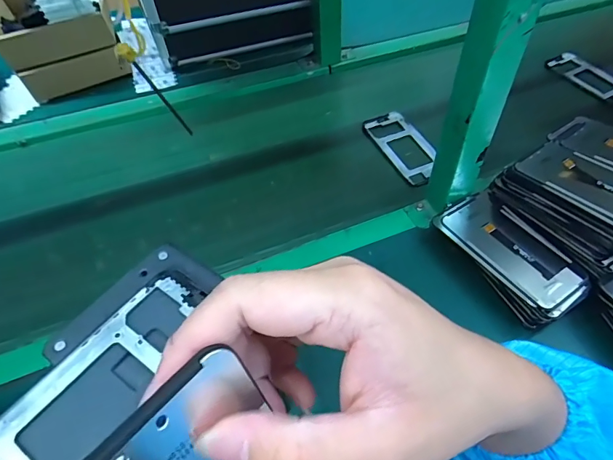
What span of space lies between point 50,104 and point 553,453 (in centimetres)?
83.0

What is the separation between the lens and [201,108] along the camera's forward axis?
29.16 inches

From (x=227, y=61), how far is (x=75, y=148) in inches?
12.04

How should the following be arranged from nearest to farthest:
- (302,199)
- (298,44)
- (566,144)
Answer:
(566,144) < (302,199) < (298,44)

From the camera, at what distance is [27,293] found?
20.56 inches

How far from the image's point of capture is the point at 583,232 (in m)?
0.439

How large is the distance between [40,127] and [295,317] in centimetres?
73.2

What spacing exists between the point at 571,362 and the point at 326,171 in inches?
17.17

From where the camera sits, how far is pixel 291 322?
141mm

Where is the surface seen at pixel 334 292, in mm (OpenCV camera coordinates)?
(10, 21, 141)

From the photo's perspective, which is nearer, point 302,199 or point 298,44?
point 302,199

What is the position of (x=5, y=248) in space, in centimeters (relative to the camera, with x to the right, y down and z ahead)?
(-38.8, 2.4, 57.8)

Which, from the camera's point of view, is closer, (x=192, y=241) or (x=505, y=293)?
(x=505, y=293)

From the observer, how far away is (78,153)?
68.3 centimetres

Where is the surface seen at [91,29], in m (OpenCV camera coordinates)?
(-0.336, -0.315, 0.689)

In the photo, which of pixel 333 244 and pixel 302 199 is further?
pixel 302 199

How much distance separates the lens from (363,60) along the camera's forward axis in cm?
79.2

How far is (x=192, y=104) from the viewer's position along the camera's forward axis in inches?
29.17

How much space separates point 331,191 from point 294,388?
445 millimetres

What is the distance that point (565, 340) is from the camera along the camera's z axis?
1.536ft

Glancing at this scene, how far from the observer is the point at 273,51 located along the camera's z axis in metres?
0.814

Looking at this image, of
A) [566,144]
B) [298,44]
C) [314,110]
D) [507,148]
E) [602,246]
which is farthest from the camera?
[507,148]

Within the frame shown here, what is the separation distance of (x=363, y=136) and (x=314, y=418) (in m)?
0.581
